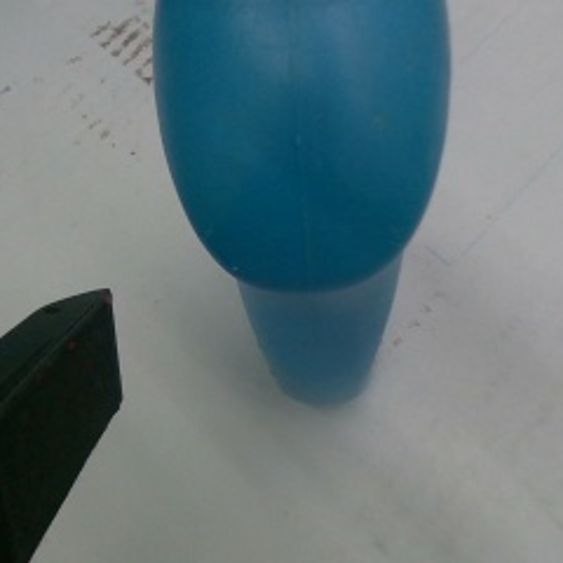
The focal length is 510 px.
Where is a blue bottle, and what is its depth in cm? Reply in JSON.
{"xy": [303, 83], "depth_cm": 7.5}
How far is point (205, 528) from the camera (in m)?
0.204
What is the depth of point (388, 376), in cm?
22.1
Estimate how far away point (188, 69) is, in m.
0.080
